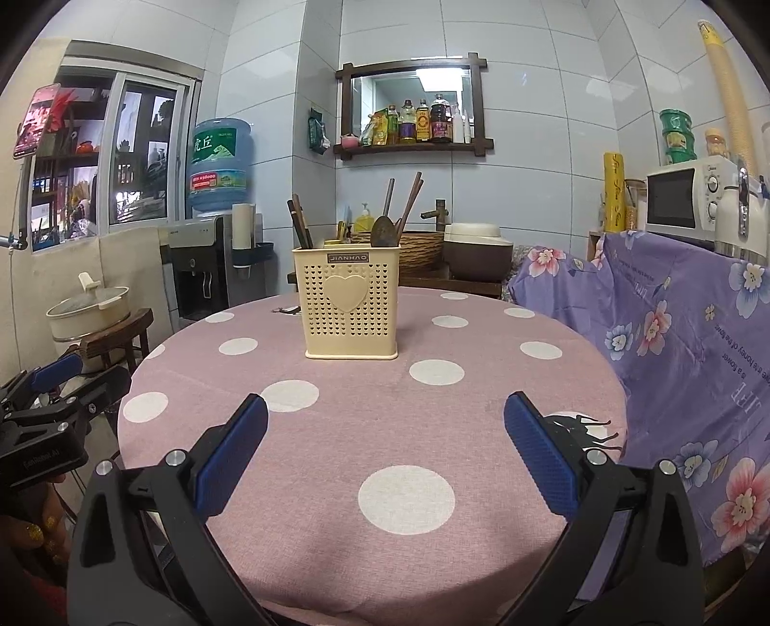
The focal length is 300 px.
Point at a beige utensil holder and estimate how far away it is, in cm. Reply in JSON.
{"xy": [349, 298], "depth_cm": 38.7}
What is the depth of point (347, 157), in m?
1.358
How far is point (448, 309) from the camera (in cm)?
63.5
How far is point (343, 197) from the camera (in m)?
1.442
